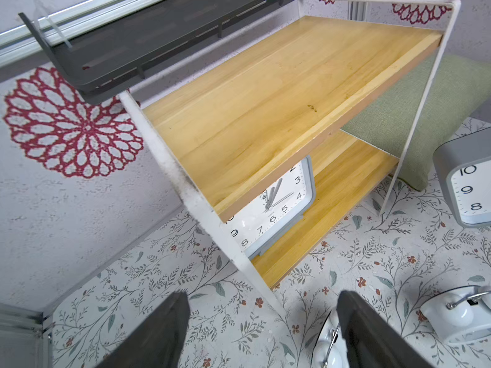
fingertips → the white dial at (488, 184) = 257mm
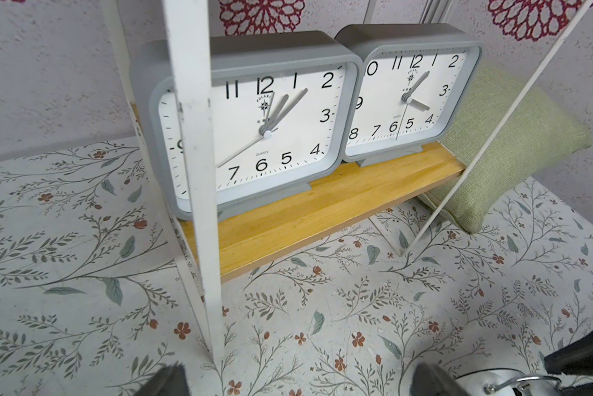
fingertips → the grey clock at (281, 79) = 154mm
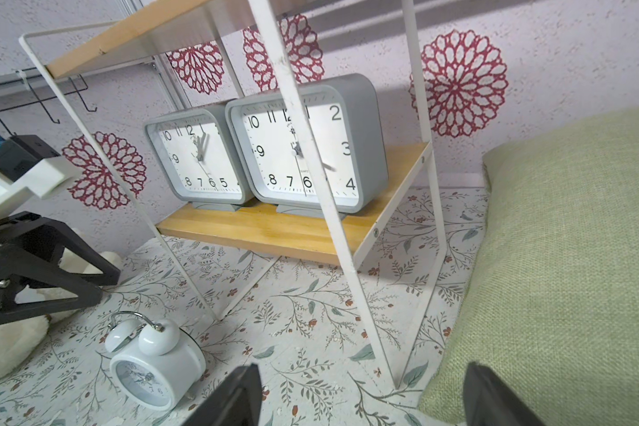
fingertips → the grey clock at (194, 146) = 336mm
